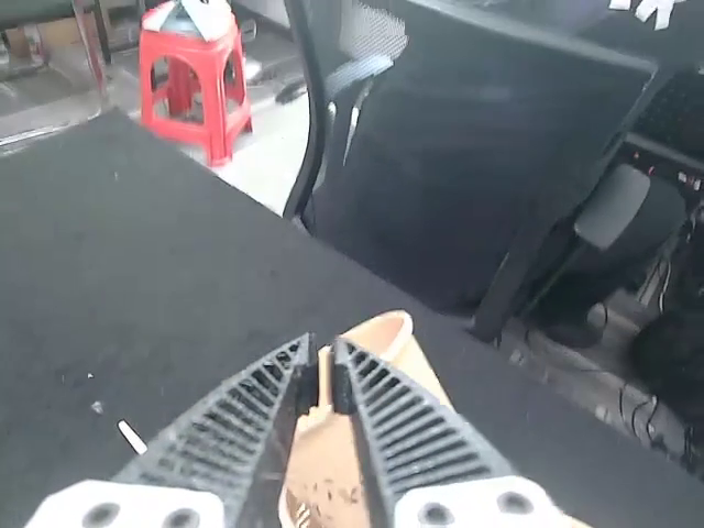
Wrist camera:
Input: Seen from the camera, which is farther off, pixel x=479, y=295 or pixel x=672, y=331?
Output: pixel x=672, y=331
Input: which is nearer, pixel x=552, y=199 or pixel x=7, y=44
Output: pixel x=552, y=199
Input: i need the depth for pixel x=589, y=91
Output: approx. 51.0 centimetres
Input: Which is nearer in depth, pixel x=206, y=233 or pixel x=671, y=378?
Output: pixel x=206, y=233
